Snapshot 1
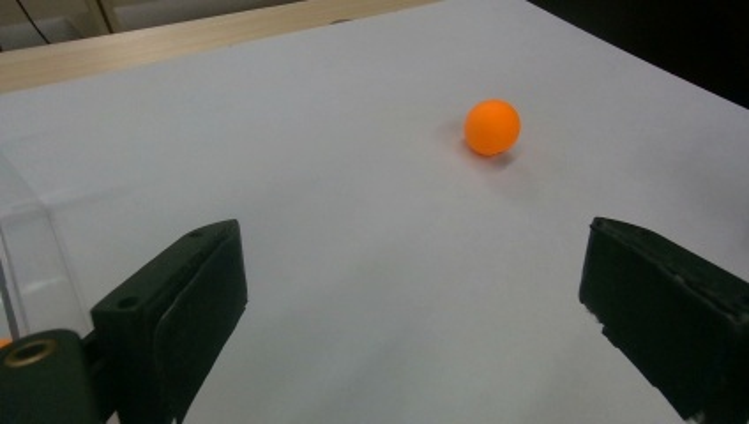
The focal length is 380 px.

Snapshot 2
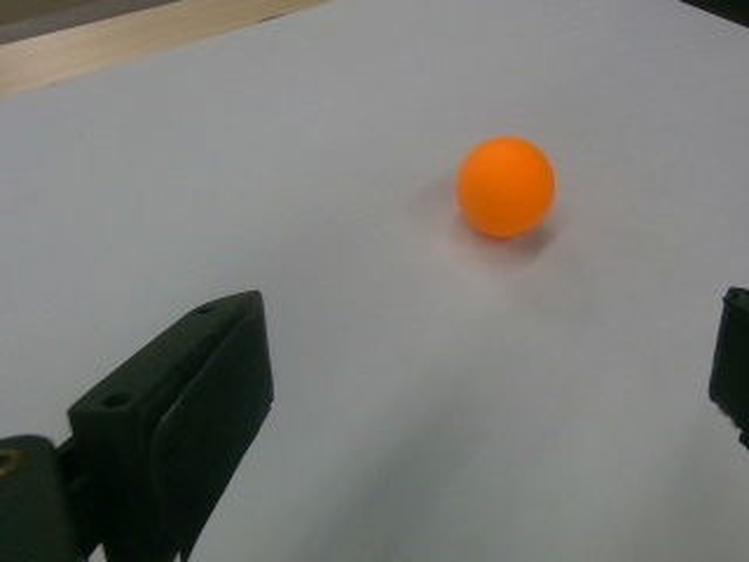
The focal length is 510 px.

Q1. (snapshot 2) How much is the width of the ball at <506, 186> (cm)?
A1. around 3.8 centimeters

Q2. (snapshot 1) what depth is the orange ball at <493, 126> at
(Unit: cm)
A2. around 26.6 centimeters

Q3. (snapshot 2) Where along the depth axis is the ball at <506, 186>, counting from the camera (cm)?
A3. around 19.2 centimeters

